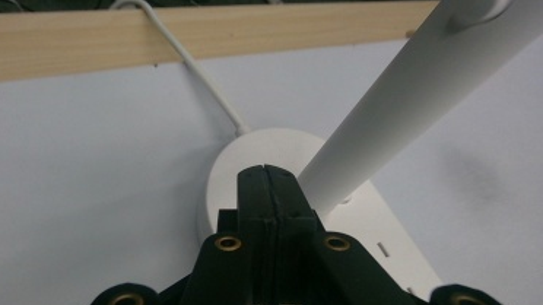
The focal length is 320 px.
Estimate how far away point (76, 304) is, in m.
0.14
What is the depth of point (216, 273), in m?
0.06
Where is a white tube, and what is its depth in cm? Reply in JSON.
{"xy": [460, 47], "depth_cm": 7.3}
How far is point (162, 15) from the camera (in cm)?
29.5
